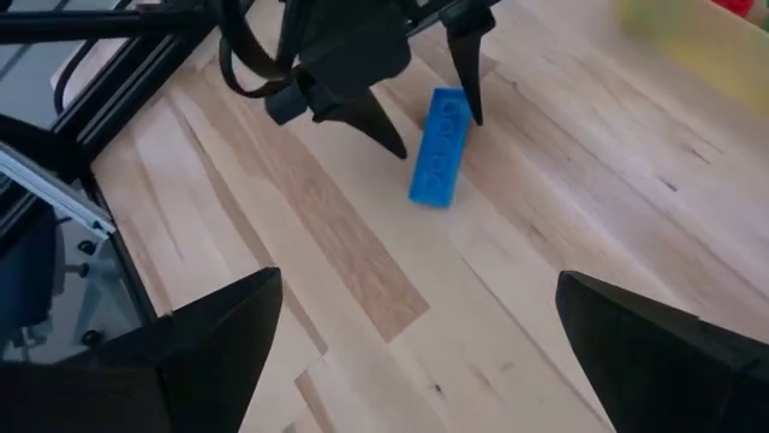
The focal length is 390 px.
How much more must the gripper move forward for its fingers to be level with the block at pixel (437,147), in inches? 8.4
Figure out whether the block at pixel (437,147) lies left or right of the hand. right
